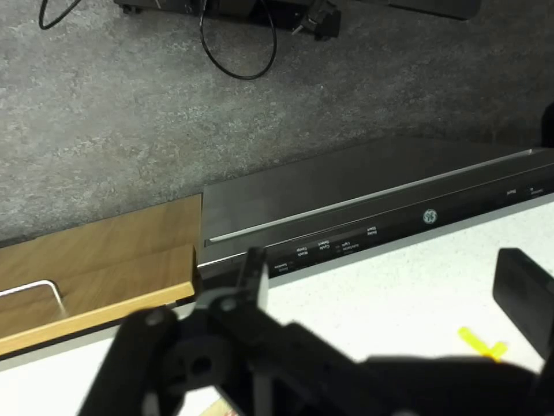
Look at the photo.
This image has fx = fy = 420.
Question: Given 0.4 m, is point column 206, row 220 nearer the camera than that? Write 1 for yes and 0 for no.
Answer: 0

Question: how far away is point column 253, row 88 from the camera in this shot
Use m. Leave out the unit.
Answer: 1.29

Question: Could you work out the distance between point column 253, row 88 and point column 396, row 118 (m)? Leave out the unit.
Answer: 0.48

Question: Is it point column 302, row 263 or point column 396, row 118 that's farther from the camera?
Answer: point column 396, row 118

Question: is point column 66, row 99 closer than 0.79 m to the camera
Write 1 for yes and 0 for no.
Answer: 0

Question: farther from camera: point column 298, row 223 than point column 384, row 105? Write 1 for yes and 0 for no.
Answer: 0

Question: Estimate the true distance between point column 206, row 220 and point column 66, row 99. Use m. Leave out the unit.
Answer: 0.72

